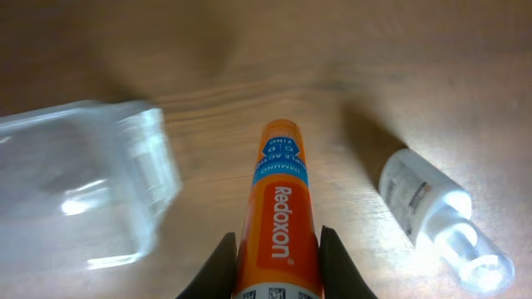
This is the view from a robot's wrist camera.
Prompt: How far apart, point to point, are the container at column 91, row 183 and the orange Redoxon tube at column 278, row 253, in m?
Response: Around 0.326 metres.

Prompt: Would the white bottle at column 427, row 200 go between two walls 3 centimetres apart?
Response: no

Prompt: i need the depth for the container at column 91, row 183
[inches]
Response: Depth: 12.7 inches.

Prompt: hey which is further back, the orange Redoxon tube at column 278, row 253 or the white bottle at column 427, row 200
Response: The white bottle, it's more distant.

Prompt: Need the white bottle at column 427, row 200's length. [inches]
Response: close to 5.2 inches

